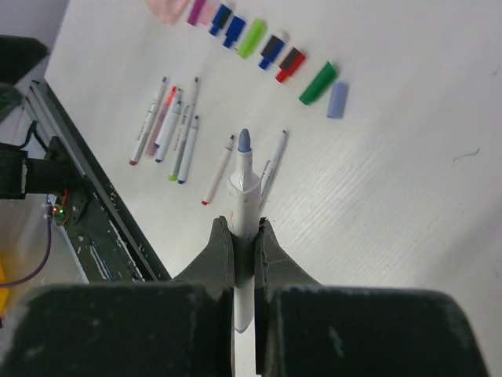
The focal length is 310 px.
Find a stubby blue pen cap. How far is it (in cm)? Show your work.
Pixel: (340, 88)
Edge pixels: (334, 118), (341, 82)
Size in pixels = √((341 - 334)² + (118 - 82)²) = 37 px
True size ≈ 3.2 cm
Distance from the camera = focal length × true size / size in pixels = 310 × 3.2 / 37 = 26.8 cm
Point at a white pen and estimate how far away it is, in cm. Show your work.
Pixel: (147, 126)
Edge pixels: (132, 165), (166, 77)
Size in pixels = √((166 - 132)² + (165 - 77)²) = 94 px
True size ≈ 13.4 cm
Distance from the camera = focal length × true size / size in pixels = 310 × 13.4 / 94 = 44.2 cm
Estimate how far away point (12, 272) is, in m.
0.716
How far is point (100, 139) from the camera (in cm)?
51.6
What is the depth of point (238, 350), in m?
0.069
